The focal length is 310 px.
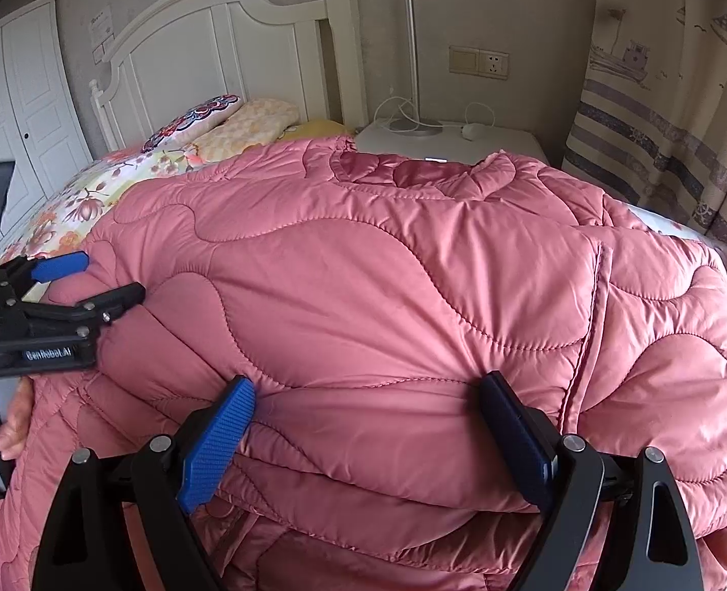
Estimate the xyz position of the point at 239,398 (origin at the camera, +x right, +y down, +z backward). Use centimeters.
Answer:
(-4.2, 3.5, -9.7)

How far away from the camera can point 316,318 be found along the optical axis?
4.43 inches

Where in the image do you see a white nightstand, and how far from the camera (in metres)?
(508, 144), 0.665 metres

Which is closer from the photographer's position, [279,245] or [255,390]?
[255,390]

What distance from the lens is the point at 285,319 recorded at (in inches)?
4.52

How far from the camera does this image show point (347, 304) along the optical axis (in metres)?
0.112

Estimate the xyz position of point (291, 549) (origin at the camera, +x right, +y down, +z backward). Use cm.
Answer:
(-2.4, 8.3, -7.6)

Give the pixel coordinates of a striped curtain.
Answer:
(671, 139)

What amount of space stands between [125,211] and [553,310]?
301 millimetres

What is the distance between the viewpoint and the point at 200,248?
5.86 inches

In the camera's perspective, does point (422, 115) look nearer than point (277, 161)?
No

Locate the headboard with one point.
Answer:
[223,48]

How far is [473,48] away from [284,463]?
3.177 feet

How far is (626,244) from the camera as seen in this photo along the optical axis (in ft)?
0.399

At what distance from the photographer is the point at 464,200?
0.132 metres

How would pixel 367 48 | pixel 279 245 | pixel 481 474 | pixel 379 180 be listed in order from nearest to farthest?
pixel 481 474 → pixel 279 245 → pixel 379 180 → pixel 367 48

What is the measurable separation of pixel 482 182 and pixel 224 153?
0.692 metres

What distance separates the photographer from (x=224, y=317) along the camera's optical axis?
123mm

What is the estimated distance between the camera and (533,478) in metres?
0.062

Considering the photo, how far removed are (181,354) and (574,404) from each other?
0.508ft

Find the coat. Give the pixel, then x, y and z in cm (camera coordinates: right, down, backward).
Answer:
(416,292), at (1.8, -0.1, -10.8)
